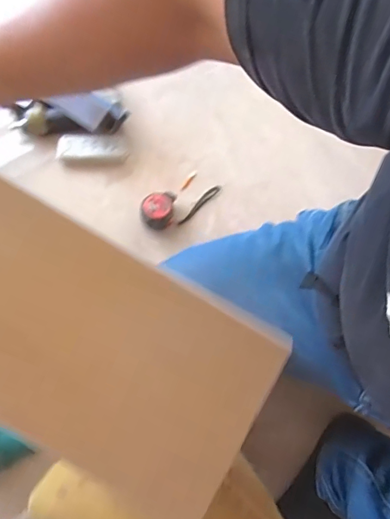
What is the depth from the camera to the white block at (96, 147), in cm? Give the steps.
Edge pixels: (56, 148), (128, 149)
Actual span across the line of sight ≈ 14.9 cm
Span in the image = sqrt((128 - 56)^2 + (149 - 148)^2) = 72 px
Focal length ≈ 410 px
Distance = focal length * actual span / span in the image = 410 * 14.9 / 72 = 84.8 cm
